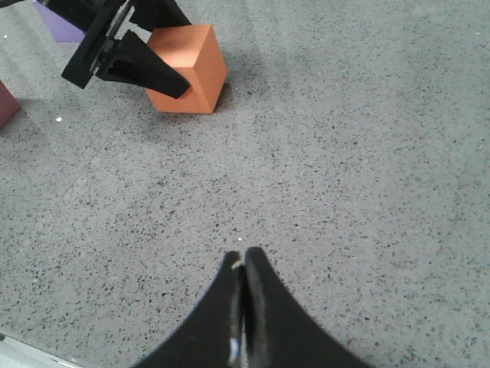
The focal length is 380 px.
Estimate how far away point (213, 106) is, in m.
0.376
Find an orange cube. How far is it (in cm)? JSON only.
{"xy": [187, 47], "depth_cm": 34.7}
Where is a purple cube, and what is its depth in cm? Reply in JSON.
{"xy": [63, 31], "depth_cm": 53.1}
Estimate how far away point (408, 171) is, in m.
0.286
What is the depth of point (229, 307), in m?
0.081
